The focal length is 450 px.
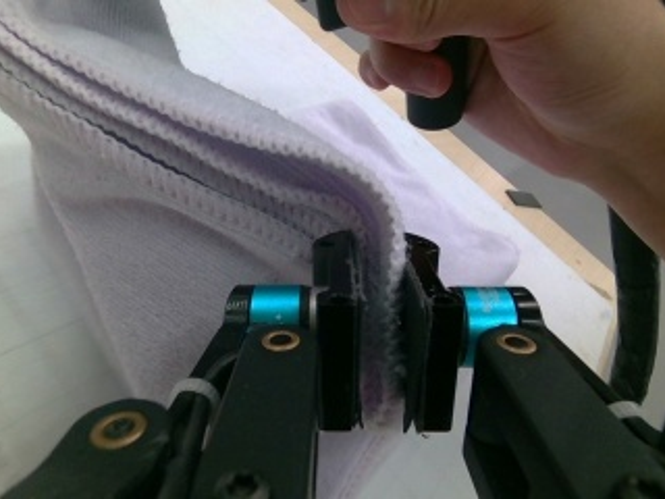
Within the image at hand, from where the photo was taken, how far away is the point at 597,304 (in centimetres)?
36.4

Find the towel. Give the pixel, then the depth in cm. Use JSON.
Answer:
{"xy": [202, 208], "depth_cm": 12.5}

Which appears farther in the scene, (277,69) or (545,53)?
(277,69)

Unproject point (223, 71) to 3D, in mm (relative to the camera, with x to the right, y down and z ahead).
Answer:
(-81, -132, 335)

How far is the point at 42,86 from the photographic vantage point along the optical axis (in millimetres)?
116

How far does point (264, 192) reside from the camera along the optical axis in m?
0.121

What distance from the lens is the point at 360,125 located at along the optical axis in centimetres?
36.7

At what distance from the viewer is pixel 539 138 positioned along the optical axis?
0.187 meters

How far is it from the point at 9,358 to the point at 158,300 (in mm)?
53

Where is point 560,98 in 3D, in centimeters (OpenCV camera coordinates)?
(7.8, -5.1, 15.4)

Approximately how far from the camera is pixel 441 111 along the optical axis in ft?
0.615

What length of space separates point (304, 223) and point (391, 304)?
0.133 ft

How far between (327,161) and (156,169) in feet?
0.159

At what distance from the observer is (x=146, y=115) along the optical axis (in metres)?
0.115

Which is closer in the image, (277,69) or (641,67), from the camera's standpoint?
(641,67)

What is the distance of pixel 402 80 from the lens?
0.165 metres

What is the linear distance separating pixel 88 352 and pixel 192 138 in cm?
9.7

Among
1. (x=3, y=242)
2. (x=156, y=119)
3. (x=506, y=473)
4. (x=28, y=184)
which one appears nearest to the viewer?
(x=506, y=473)
